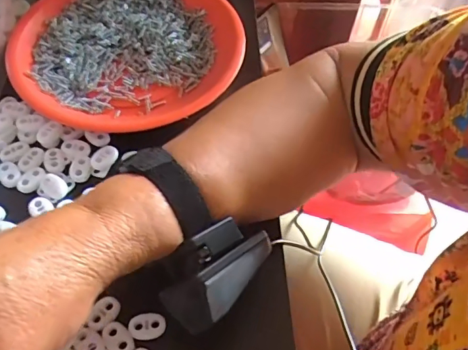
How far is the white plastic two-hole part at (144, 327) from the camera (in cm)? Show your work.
Opposite edges: (128, 326), (166, 326)
Physical span ~ 2.3 cm
Apparent span = 166 - 128 = 38 px
Focal length ~ 460 px
Distance from the camera = focal length * physical span / apparent span = 460 * 2.3 / 38 = 27.8 cm
